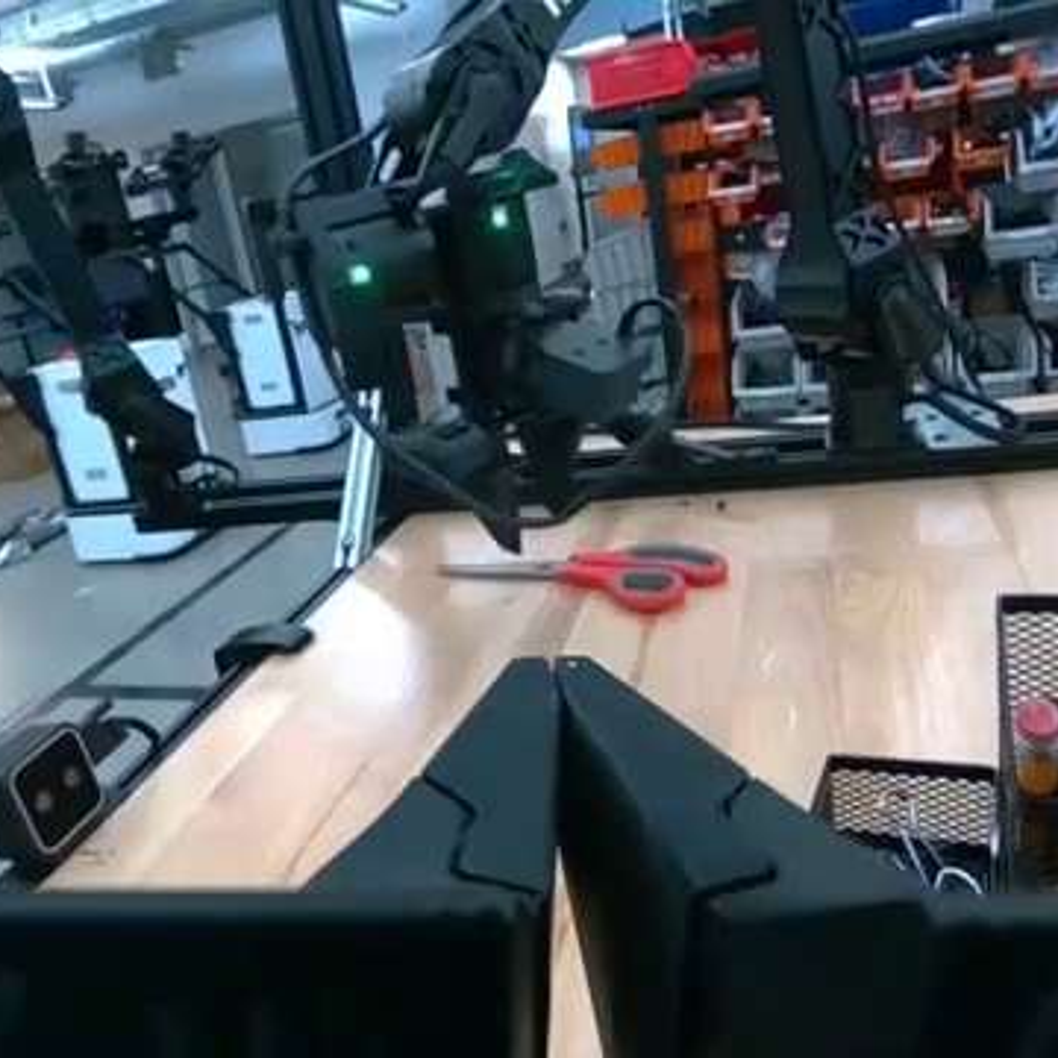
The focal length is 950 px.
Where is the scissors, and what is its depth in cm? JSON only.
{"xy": [642, 574], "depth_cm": 55.6}
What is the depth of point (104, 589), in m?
3.071
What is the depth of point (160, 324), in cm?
337.3
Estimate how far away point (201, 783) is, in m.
0.447
